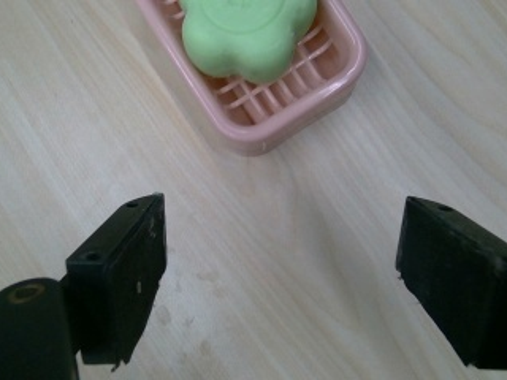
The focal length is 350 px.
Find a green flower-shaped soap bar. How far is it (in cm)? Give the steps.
Location: (243, 34)
Edges: (184, 41), (297, 41)
Span in the image = 297 - 184 = 113 px
Physical span ~ 5.1 cm
Depth = focal length * physical span / span in the image = 350 * 5.1 / 113 = 15.8 cm
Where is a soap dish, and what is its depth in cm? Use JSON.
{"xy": [254, 114], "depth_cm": 18.2}
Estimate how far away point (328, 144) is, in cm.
19.3
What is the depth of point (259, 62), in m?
0.151
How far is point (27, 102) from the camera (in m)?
0.208
